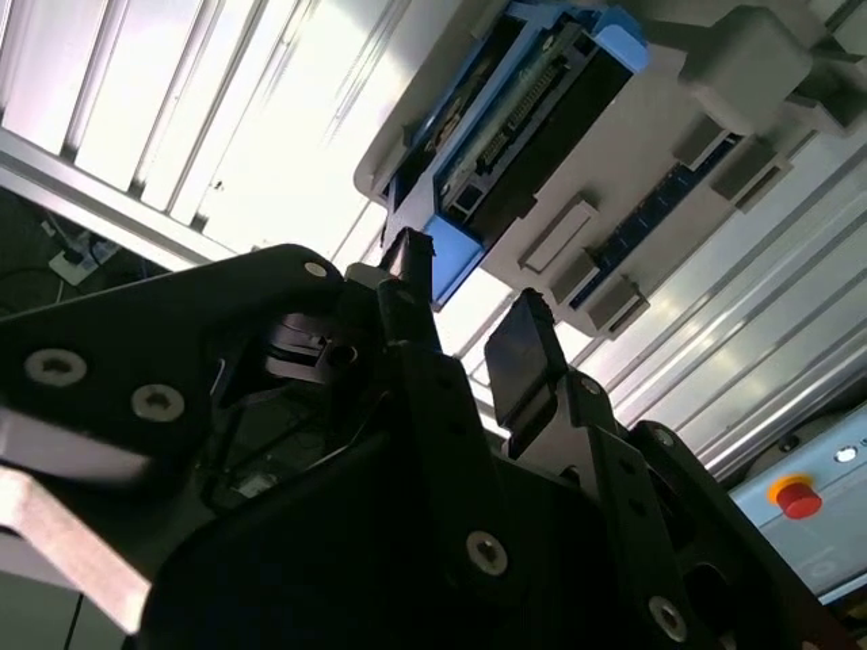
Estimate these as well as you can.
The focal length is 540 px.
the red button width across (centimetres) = 2.9
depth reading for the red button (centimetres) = 41.4
